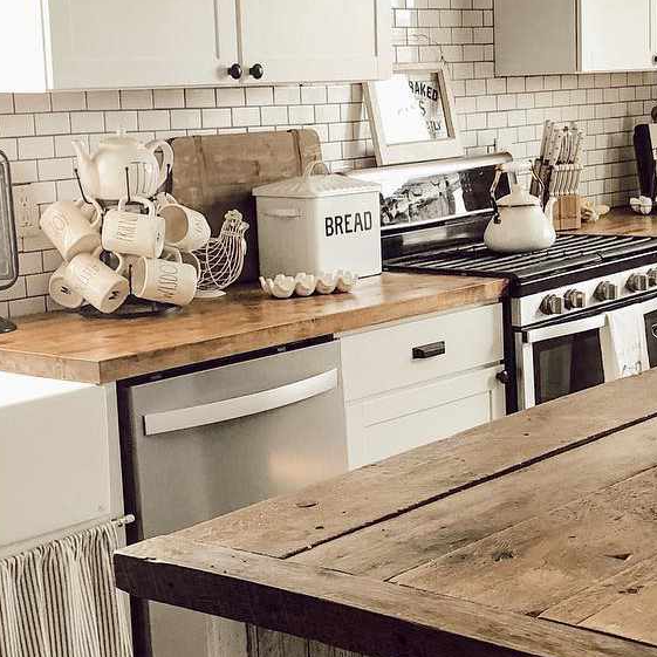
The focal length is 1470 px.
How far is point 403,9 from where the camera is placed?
4.89m

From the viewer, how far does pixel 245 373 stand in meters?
3.41

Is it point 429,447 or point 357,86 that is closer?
point 429,447

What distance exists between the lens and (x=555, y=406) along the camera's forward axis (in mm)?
2723

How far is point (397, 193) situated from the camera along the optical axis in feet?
15.6

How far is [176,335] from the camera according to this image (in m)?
3.36

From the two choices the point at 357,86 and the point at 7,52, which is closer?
the point at 7,52

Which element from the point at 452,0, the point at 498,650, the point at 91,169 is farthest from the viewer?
the point at 452,0

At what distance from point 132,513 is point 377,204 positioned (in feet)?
4.59

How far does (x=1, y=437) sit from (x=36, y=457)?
10 centimetres

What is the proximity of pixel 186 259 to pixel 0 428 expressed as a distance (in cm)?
125

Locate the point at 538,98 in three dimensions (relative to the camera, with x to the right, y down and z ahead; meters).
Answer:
(0.79, -0.86, 5.50)

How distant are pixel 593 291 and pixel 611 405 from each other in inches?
69.4

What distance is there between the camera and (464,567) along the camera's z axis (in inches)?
71.1

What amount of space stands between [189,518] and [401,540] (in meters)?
1.47

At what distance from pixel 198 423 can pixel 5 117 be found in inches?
40.7

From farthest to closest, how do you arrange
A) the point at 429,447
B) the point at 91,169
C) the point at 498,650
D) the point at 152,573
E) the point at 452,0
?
1. the point at 452,0
2. the point at 91,169
3. the point at 429,447
4. the point at 152,573
5. the point at 498,650

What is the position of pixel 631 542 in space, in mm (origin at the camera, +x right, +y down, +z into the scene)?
(392, 277, 1868)

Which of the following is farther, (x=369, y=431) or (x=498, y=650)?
(x=369, y=431)

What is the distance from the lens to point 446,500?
2112 millimetres

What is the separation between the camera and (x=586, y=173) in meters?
5.74

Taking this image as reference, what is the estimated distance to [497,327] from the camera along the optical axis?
4175 millimetres

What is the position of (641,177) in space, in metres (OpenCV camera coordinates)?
(1.23, -0.60, 5.75)
